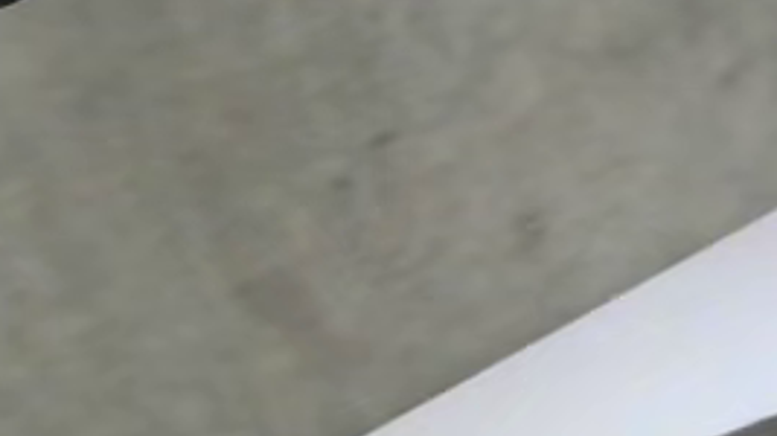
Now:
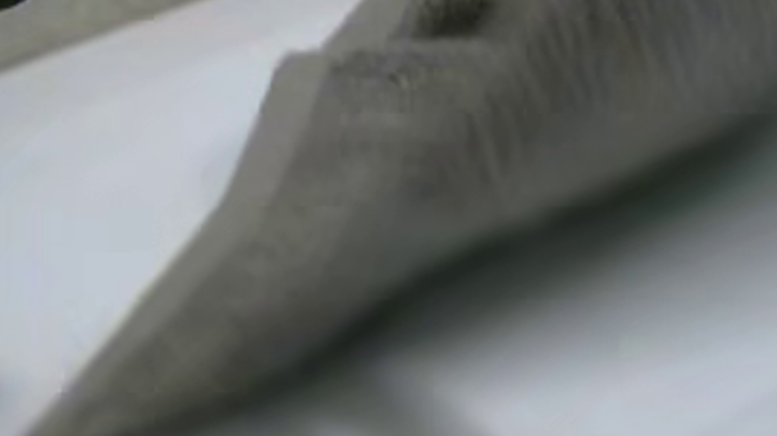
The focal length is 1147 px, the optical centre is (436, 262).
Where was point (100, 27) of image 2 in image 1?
out of view
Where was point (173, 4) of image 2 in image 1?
out of view
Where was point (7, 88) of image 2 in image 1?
out of view
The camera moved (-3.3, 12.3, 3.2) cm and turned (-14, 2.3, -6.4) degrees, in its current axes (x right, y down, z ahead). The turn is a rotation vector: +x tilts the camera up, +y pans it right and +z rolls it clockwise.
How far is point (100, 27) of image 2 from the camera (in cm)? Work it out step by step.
Match in image 1: out of view, so can't triangulate
Estimated depth: about 65.3 cm
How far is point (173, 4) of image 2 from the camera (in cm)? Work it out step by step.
Match in image 1: out of view, so can't triangulate
Estimated depth: about 66.7 cm
